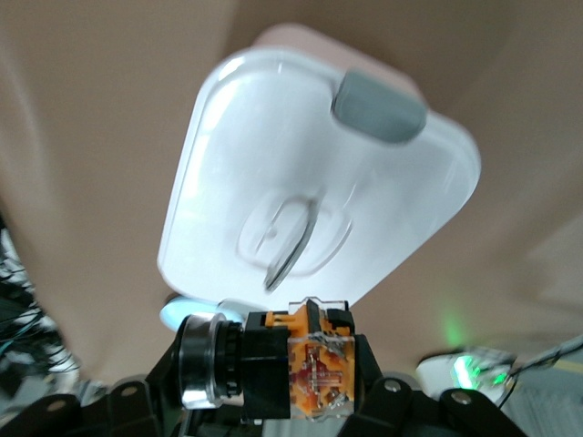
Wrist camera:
Say whether the box at 301,182 is located less than 0.2 m from the camera that shot this. (Y/N)
N.
Say whether the switch at 291,364 is located less than 0.085 m from the camera that shot this. (Y/N)
N.
Say whether the spot at pixel 253,220 is located less than 0.7 m from the camera that shot this. (Y/N)
Y.
Say whether the spot at pixel 26,180 is located less than 1 m from the camera that shot this. (Y/N)
Y.
Say whether the spot at pixel 115,32 is located less than 0.2 m from the camera that shot this. (Y/N)
N.
Say whether the spot at pixel 276,139 is located less than 0.2 m from the camera that shot this. (Y/N)
N.
